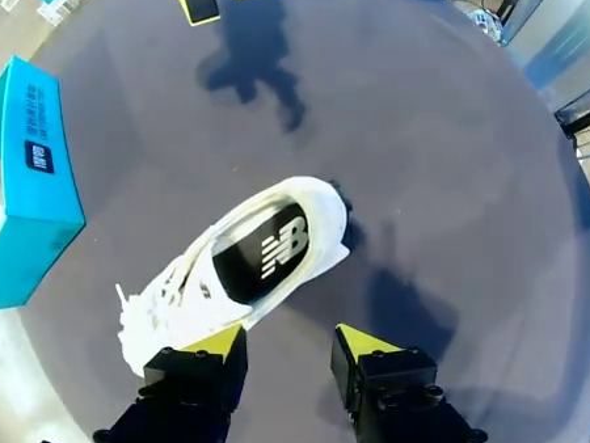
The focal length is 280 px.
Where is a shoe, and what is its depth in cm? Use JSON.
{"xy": [281, 237], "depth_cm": 24.5}
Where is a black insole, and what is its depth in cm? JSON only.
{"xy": [262, 260], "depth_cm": 24.5}
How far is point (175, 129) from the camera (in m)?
0.311
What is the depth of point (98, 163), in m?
0.325
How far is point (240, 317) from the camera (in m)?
0.177
